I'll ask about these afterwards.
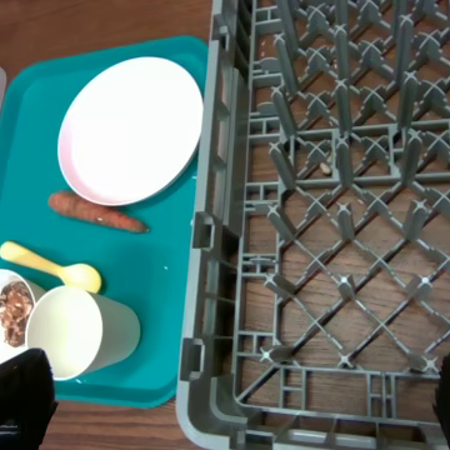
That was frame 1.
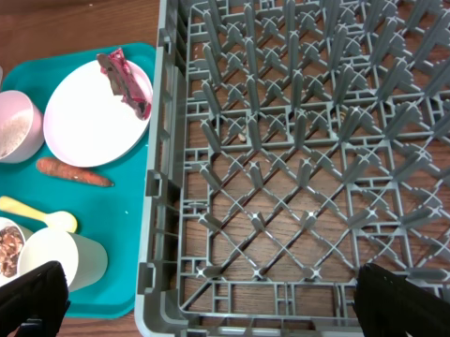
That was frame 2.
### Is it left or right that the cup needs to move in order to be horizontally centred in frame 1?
right

